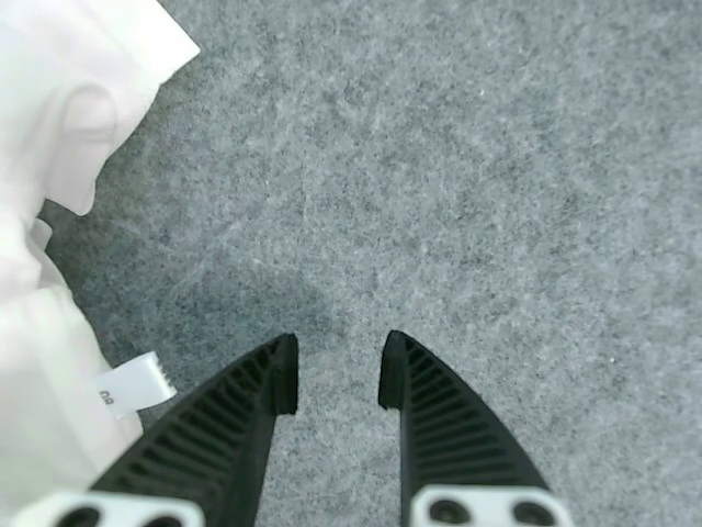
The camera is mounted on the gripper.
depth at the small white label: 130 millimetres.
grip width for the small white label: 17 millimetres.
